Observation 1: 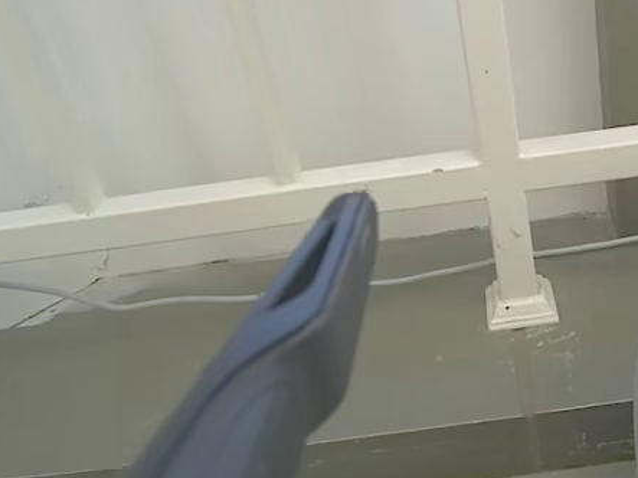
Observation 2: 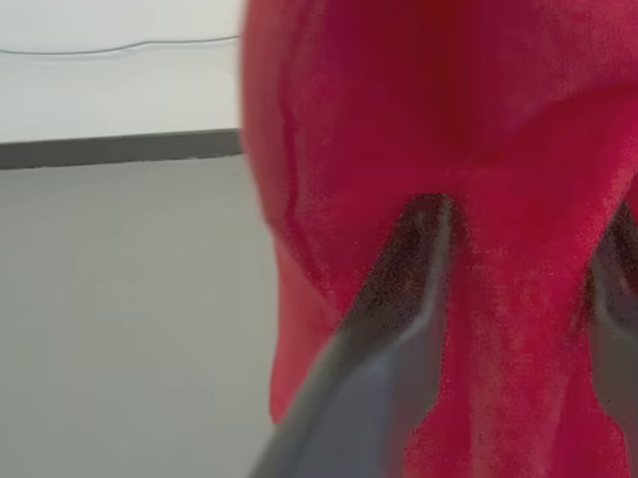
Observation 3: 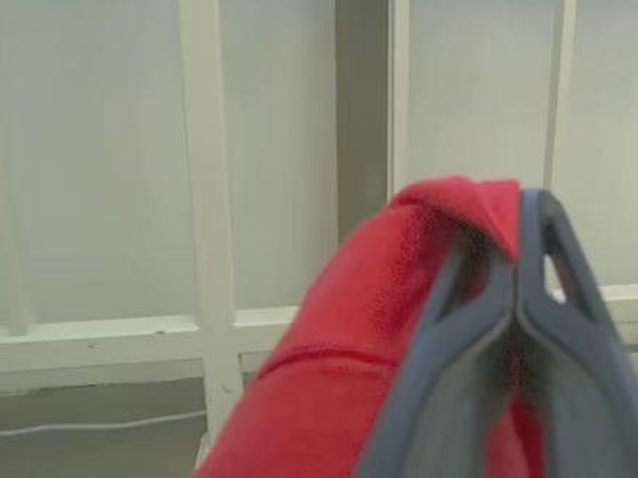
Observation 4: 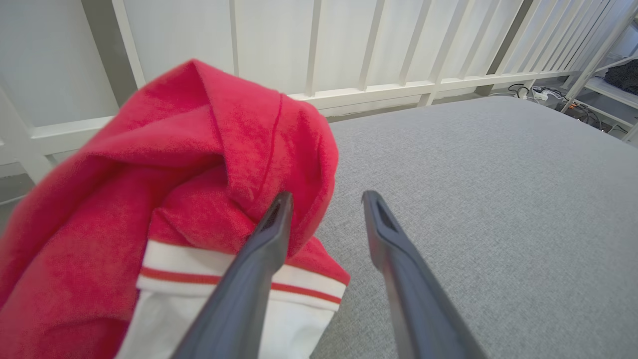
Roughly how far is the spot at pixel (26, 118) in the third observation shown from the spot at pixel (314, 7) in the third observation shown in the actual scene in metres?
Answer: 0.406 meters.
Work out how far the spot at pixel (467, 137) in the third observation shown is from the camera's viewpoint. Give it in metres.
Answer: 1.044 meters.
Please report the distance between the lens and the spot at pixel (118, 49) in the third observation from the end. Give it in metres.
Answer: 1.110 meters.
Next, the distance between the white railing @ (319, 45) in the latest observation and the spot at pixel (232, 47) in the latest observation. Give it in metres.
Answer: 0.214 meters.
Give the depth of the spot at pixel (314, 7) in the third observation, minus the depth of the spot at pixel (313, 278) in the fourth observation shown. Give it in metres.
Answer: 0.849 meters.
